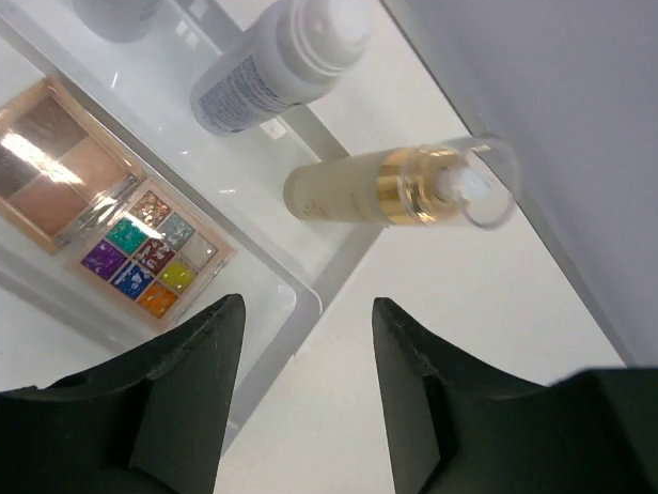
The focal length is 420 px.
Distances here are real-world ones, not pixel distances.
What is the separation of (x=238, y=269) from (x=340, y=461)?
19.8 cm

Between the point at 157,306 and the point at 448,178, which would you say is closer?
the point at 448,178

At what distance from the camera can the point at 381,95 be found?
35.5cm

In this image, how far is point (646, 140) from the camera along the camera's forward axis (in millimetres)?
352

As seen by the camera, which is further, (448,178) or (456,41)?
(456,41)

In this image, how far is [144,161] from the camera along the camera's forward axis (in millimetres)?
240

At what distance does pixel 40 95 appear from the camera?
0.211m

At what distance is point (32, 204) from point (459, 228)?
34.9 cm

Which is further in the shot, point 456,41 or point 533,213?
point 533,213

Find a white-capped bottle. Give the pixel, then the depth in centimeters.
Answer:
(280, 63), 17.0 centimeters

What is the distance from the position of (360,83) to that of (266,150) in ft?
0.341

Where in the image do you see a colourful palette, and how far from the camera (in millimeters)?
[147,256], 245 millimeters

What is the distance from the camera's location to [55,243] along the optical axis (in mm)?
219

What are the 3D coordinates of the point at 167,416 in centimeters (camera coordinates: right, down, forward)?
(-3.1, 3.3, 7.9)

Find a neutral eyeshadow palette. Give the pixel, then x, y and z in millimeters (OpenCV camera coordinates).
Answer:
(50,170), at (-146, -40, 216)

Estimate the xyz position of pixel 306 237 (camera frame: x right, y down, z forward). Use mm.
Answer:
(-18, -7, 322)

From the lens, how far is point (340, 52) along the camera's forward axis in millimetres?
157

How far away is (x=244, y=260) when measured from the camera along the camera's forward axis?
0.296m

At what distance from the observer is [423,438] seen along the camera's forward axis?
7.8 centimetres

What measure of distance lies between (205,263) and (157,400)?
0.195m

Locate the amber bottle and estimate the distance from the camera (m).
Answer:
(397, 186), 0.207 m
